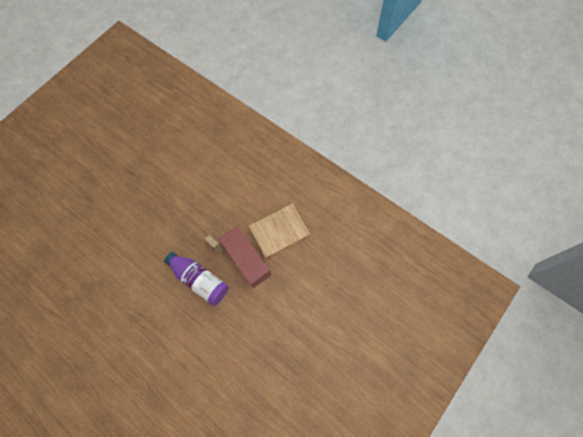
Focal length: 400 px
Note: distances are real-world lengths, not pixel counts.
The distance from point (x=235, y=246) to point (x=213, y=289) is 10 cm.
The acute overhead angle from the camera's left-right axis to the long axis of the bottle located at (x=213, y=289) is 36°.
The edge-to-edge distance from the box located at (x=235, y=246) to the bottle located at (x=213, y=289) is 4 cm.
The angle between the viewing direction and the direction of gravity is 20°.
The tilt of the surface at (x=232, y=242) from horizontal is 0°.
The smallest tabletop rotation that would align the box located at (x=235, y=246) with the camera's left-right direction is 54°.
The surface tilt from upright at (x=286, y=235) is 90°.
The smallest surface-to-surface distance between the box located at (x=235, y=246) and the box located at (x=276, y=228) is 1 cm.
